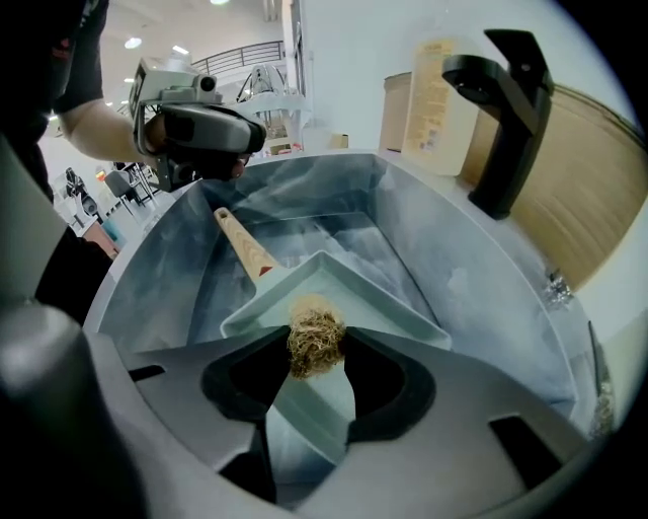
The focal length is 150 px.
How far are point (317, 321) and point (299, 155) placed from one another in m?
0.270

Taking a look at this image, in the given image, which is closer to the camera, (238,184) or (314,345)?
(314,345)

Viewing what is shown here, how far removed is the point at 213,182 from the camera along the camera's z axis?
0.232m

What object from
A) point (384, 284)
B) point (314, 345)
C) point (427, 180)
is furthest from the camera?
point (384, 284)

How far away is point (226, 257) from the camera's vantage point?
250 millimetres

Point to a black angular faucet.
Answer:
[507,112]

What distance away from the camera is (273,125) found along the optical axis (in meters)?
1.494

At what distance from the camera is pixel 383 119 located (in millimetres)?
377

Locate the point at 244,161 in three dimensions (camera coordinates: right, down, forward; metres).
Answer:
(-0.088, -0.108, 0.149)

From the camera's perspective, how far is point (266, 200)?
0.932 feet

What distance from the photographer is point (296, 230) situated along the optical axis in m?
0.303

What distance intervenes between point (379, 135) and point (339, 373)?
26.34 inches

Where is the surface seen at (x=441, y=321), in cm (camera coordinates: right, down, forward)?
(15.9, 8.8, 16.1)

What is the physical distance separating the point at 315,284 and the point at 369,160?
0.817ft

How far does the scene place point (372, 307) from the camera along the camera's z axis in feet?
0.623

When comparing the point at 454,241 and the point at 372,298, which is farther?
the point at 372,298

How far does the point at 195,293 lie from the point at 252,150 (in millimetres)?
222

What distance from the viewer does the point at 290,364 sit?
0.090 m
